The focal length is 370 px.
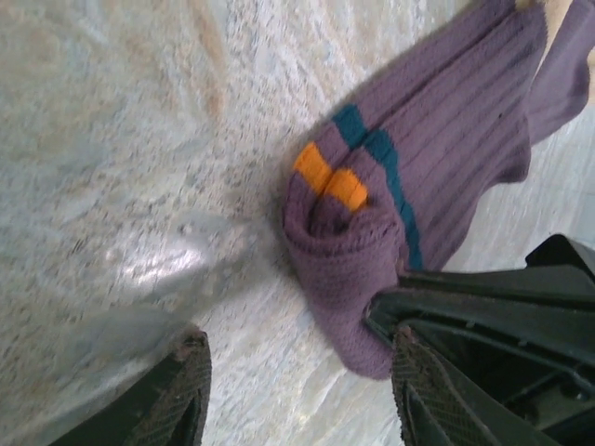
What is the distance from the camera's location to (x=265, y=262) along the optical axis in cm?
10.4

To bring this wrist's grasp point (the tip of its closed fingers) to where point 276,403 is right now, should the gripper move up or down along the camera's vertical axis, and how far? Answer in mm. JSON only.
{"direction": "down", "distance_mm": 29}

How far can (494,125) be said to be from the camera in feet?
0.523

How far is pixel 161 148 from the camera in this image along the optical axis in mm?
75

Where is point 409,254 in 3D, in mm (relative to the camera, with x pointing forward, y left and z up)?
(143, -44, -12)

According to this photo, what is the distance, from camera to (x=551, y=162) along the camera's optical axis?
0.298 m

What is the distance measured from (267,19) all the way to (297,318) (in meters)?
0.087

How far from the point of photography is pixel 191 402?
81 millimetres

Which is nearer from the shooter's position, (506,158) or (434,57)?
(434,57)

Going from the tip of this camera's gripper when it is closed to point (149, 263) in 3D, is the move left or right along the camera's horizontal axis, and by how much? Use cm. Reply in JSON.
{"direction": "left", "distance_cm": 3.4}

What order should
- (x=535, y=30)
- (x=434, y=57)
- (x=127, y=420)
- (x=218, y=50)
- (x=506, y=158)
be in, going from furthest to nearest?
1. (x=506, y=158)
2. (x=535, y=30)
3. (x=434, y=57)
4. (x=218, y=50)
5. (x=127, y=420)

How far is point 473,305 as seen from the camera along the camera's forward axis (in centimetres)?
11.1

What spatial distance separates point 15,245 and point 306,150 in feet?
0.225

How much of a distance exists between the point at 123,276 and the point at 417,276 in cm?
8.9

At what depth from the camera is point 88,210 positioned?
69 millimetres

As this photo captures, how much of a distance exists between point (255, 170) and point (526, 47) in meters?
0.137

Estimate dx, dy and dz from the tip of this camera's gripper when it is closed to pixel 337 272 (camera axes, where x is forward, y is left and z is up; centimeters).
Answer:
(0.8, -1.0, 1.9)

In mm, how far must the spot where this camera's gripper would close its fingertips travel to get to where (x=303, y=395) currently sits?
52

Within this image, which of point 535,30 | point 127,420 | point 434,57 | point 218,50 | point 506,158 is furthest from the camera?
point 506,158

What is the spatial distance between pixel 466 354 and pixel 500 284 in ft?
0.088

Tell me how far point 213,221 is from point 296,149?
0.031 m

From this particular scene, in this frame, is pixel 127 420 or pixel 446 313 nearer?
pixel 127 420

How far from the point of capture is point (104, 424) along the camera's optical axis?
5.5 centimetres

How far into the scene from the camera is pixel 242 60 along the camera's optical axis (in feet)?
0.271

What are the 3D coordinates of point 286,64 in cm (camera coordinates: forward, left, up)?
(9.1, 0.2, 4.0)

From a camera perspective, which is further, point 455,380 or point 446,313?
point 446,313

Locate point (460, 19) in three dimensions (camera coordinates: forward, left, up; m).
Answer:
(0.137, -0.062, 0.078)
